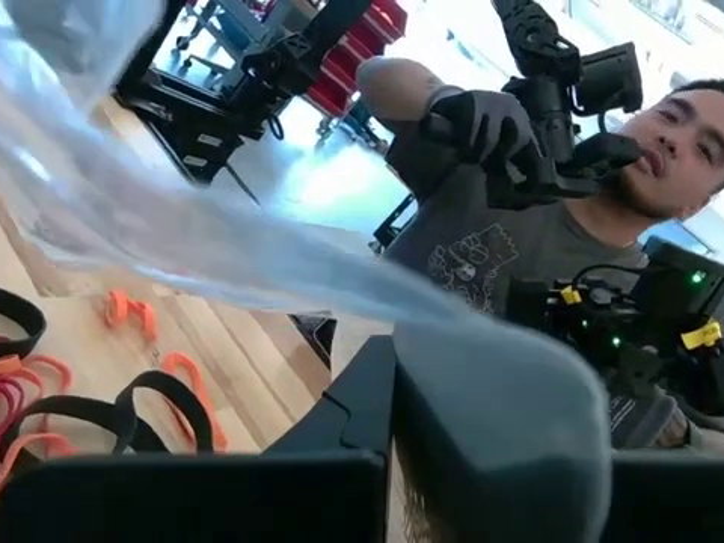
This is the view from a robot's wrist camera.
Question: What is the distance between the camera and point (171, 367)?
Answer: 322 millimeters

Question: Check whether the distance from the camera to point (435, 376) is below 50 millimeters.
Answer: nope

Question: What distance is point (272, 325) from the camera at?
Answer: 448 millimeters

Question: what is distance of point (107, 320) to the camera
Answer: 314 millimeters

Question: Range to point (303, 145)?
Answer: 3836 millimeters

Question: How much distance lies between point (300, 141) and point (107, 320), point to point?
Answer: 3697 millimeters

Question: the depth at point (300, 141)?
Answer: 3842 millimeters

Question: depth of point (273, 168)
Answer: 3348 millimeters

